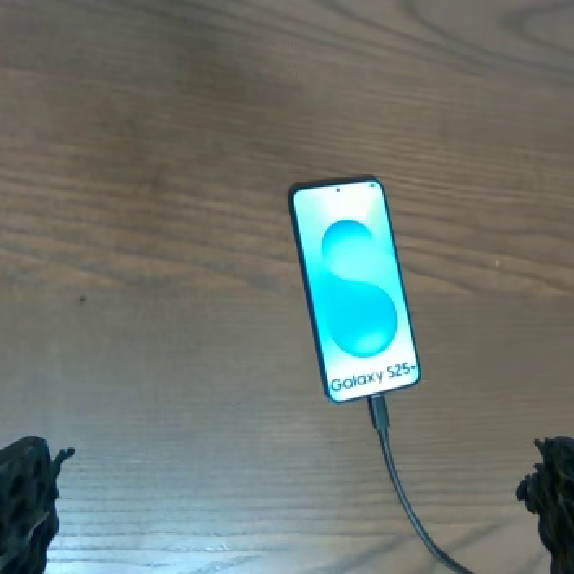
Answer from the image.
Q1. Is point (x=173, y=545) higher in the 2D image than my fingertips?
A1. no

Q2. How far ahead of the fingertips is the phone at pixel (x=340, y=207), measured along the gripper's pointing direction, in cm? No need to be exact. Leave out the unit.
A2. 30

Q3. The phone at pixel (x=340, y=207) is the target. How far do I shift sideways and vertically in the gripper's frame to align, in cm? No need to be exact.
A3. 4 to the right / 5 down

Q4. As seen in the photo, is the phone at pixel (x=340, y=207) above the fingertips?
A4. yes

